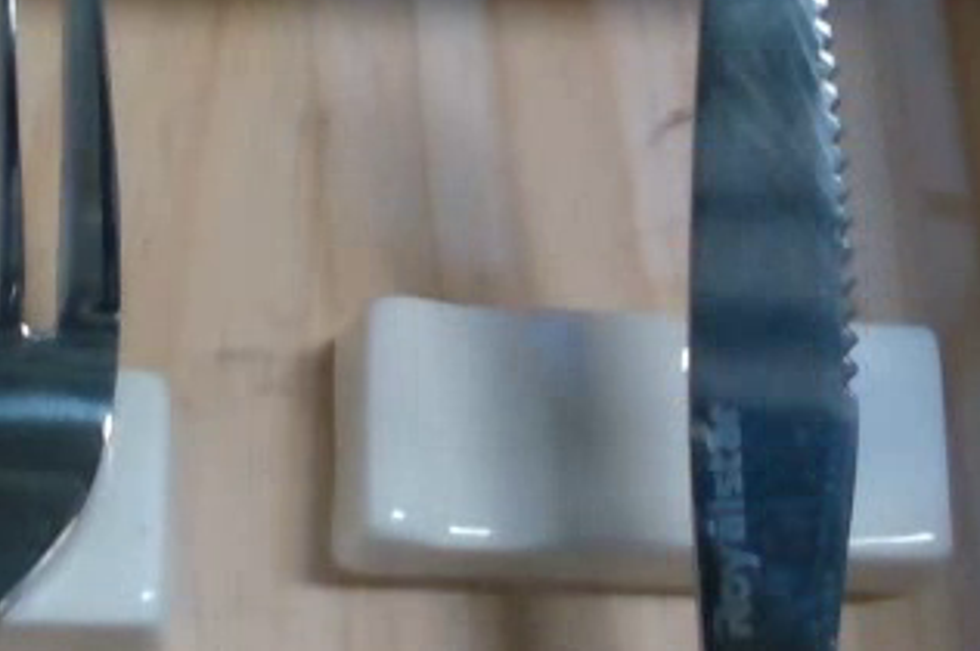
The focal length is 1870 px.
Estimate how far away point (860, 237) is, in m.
0.26
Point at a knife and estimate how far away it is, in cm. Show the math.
Position in the image: (767, 392)
Edges: (690, 339), (857, 339)
Size in the image = 857 - 690 = 167 px
Actual size ≈ 1.5 cm
Distance from the camera = focal length * actual size / size in the image = 1870 * 1.5 / 167 = 16.8 cm
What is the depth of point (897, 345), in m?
0.23
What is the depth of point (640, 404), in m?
0.23
